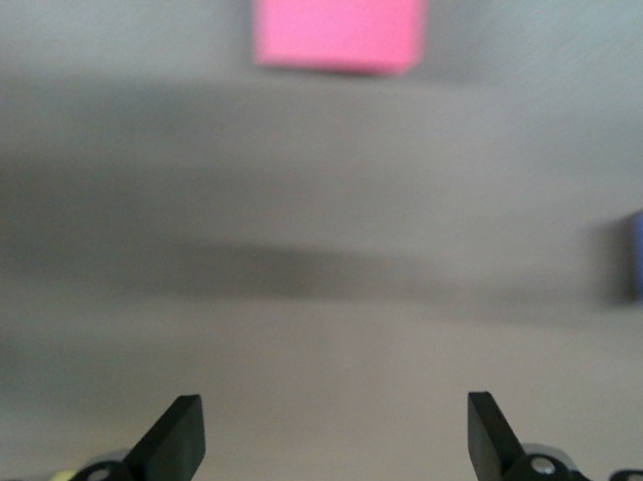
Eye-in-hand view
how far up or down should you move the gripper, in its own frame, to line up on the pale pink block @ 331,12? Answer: up by 14.3 cm
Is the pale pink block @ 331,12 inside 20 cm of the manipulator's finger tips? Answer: yep
